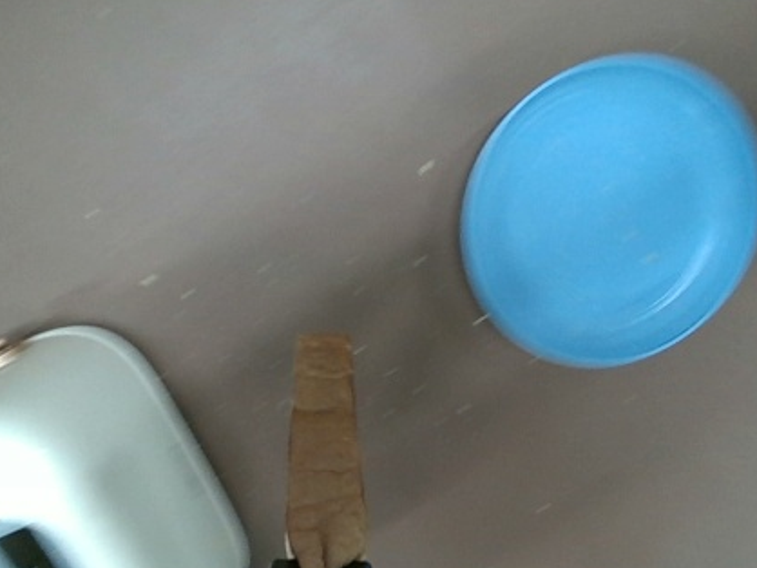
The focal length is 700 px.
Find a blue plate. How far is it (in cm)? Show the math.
Pixel: (616, 196)
Endpoints: (483, 308), (744, 113)
Apparent span = √((744 - 483)² + (308 - 113)²) = 326 px
True span ≈ 20.8 cm
Depth = focal length · true span / apparent span = 700 · 20.8 / 326 = 44.7 cm
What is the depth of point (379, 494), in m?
0.53
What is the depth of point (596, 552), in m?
0.56
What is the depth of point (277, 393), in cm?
49.5
